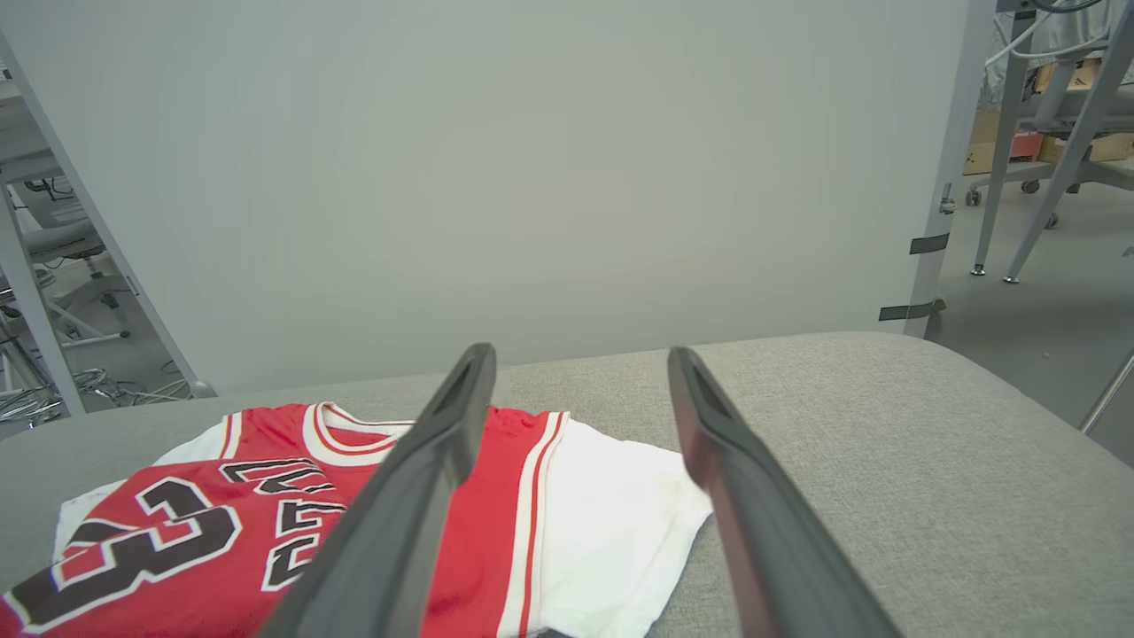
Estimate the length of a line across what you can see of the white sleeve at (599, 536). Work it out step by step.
Real span ≈ 7.9 cm
Endpoints: (546, 519), (684, 563)
Apparent span = √((684 - 546)² + (563 - 519)²) = 145 px
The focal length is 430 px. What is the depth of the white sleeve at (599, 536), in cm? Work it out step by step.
Depth = focal length · real span / apparent span = 430 · 7.9 / 145 = 23.4 cm
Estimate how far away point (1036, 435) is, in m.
0.275
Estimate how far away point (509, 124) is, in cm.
52.2
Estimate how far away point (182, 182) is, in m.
0.605
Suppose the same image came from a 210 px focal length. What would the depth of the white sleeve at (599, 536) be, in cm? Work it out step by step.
Depth = focal length · real span / apparent span = 210 · 7.9 / 145 = 11.4 cm
